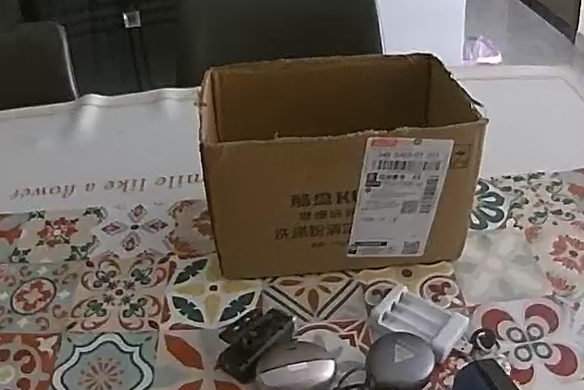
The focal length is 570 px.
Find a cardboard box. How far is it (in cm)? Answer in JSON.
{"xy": [333, 163], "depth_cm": 44.3}
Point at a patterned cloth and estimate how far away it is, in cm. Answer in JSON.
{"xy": [92, 318], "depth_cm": 51.8}
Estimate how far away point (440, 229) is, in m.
0.486
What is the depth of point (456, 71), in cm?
83.6
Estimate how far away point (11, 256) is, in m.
0.608
